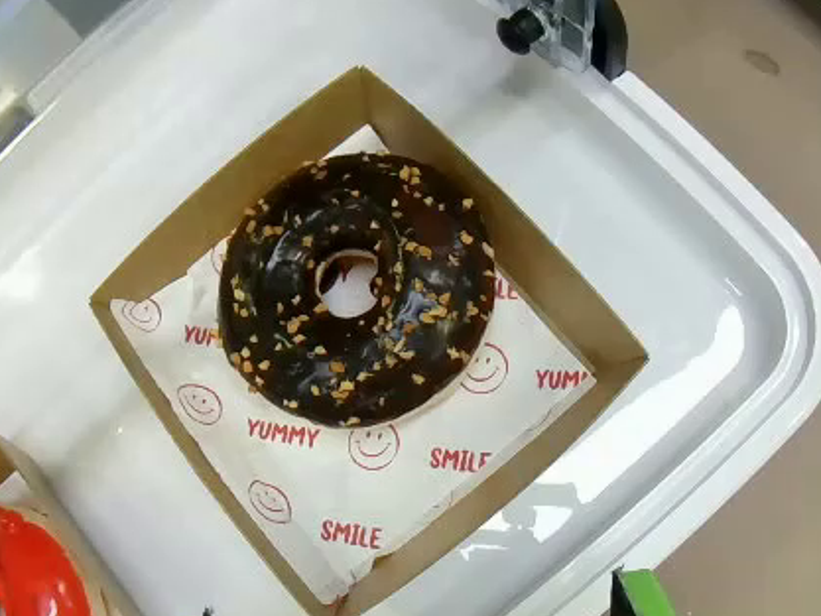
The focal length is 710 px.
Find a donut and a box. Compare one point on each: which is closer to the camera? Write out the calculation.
Donut: pixel (333, 370), depth: about 21.2 cm
Box: pixel (355, 101), depth: about 24.3 cm
Depths: 21.2 < 24.3
Answer: donut
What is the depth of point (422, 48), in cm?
26.5
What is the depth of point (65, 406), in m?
0.27
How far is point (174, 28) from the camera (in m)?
0.28
